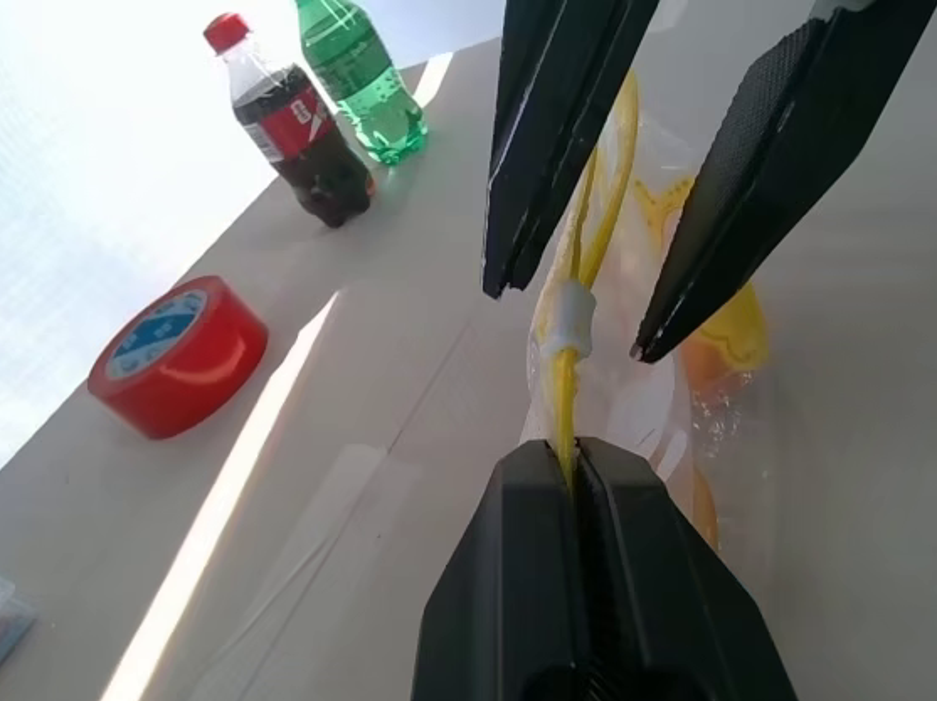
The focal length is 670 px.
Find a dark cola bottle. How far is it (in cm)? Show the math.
Position in the image: (293, 123)
Edges: (252, 140), (318, 96)
Size in pixels = √((318 − 252)² + (140 − 96)²) = 79 px
Physical size ≈ 5.8 cm
Distance from the camera = focal length × physical size / size in pixels = 670 × 5.8 / 79 = 49.2 cm
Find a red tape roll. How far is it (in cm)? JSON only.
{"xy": [177, 353], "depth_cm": 41.8}
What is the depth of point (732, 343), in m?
0.208
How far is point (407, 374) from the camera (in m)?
0.353
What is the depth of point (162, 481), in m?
0.413
